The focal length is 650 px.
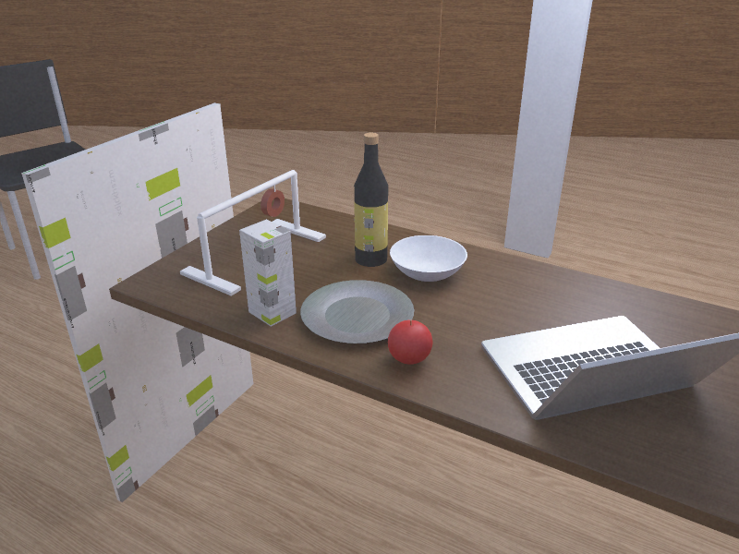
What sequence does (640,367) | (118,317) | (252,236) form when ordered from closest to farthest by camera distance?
(640,367)
(252,236)
(118,317)

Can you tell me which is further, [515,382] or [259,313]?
[259,313]

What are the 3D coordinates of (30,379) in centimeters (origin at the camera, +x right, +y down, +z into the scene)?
(-122.5, 37.3, 234.7)

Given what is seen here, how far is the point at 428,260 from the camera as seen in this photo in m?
1.509

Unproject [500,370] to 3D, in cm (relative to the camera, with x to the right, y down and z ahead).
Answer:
(23.4, 16.8, 116.0)

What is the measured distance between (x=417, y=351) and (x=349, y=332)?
0.567 ft

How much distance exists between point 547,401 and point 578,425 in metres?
0.093

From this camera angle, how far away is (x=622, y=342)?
1226 mm

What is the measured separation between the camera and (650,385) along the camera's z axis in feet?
3.480

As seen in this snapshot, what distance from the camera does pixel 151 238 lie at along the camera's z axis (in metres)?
1.714

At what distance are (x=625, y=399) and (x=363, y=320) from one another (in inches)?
19.86

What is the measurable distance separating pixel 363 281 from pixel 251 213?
48.4 cm

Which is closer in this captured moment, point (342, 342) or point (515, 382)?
point (515, 382)

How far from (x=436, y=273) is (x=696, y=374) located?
1.741 feet

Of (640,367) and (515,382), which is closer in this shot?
(640,367)

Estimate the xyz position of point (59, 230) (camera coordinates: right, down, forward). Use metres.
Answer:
(-0.698, -0.105, 1.461)

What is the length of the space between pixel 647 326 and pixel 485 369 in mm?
368

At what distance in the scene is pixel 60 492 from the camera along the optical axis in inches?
75.09

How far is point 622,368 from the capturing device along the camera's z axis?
3.083ft

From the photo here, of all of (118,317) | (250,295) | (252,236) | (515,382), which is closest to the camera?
(515,382)

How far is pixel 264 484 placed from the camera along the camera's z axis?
6.343ft

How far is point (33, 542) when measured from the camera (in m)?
1.761

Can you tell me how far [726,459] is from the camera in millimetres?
989
